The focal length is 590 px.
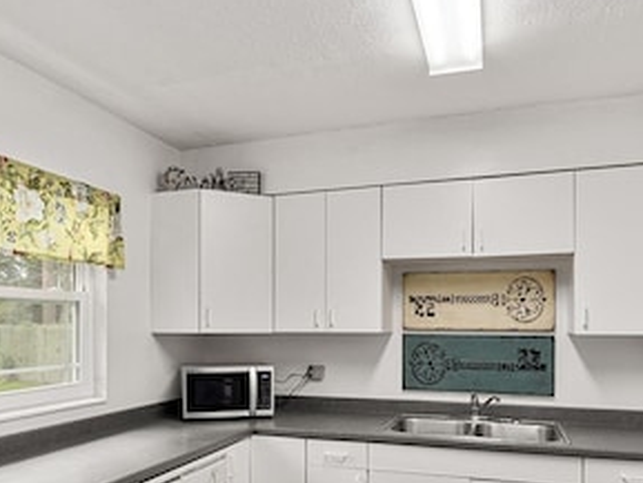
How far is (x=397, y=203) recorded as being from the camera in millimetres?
3145

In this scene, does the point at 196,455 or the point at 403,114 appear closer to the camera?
the point at 196,455

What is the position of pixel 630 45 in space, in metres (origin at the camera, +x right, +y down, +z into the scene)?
(1.17, -0.72, 2.41)

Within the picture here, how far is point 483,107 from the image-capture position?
308 centimetres

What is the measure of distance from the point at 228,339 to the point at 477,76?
6.79ft

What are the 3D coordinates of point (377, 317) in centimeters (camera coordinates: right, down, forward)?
(29, 42, 309)

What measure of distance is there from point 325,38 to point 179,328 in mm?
1673

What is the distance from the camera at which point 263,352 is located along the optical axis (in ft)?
11.7

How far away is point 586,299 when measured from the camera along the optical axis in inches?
109

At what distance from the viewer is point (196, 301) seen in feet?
10.3

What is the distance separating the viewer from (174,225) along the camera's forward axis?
127 inches

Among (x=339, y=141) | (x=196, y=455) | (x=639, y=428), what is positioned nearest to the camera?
(x=196, y=455)

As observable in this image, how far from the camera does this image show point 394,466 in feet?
8.50

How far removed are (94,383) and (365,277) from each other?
1476 millimetres

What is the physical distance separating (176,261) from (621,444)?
232 cm

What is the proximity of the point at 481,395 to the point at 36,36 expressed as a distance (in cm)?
261

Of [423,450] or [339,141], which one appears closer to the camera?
[423,450]

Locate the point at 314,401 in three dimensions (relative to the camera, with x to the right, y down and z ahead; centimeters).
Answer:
(-5, 96, 336)

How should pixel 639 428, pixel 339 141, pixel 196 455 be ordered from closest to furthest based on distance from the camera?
pixel 196 455 → pixel 639 428 → pixel 339 141

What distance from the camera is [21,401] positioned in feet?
7.77

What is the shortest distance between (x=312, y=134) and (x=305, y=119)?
24 centimetres

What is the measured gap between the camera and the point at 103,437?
2.64 m
